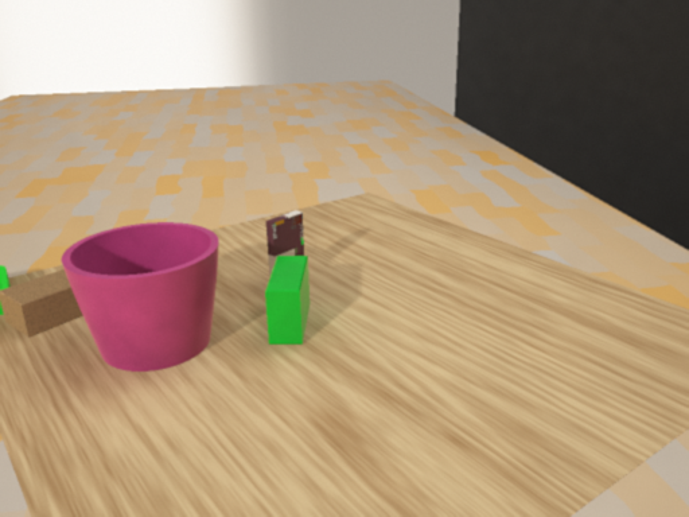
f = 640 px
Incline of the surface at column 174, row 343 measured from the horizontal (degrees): 79
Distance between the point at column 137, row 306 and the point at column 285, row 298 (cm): 8.7
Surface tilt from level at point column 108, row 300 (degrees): 81
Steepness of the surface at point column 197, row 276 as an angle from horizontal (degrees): 82
